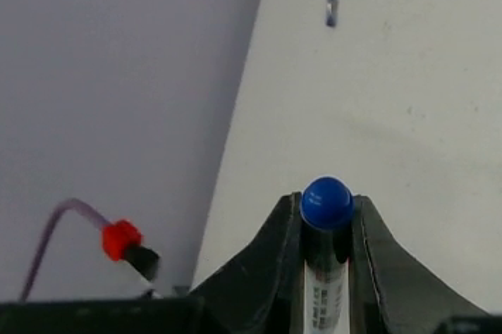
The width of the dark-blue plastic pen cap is 1 cm.
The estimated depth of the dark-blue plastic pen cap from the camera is 12 cm.
